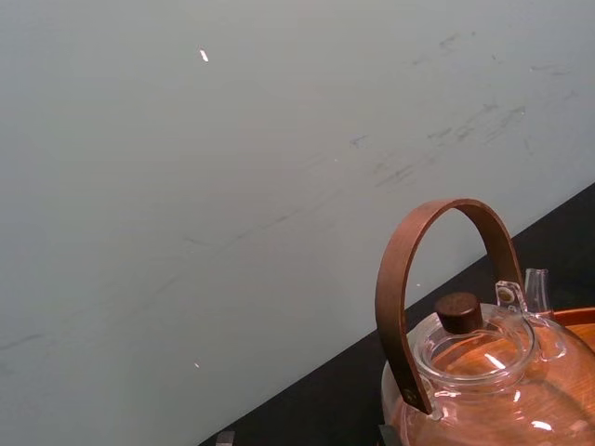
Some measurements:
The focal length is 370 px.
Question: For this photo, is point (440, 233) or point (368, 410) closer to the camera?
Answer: point (368, 410)

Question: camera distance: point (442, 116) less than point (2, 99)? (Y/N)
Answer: N

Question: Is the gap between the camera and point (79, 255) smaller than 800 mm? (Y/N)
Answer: Y

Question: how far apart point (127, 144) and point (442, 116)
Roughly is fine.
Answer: 355 mm

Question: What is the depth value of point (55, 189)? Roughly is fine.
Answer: 349 mm

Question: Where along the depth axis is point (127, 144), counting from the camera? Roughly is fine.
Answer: 358 mm

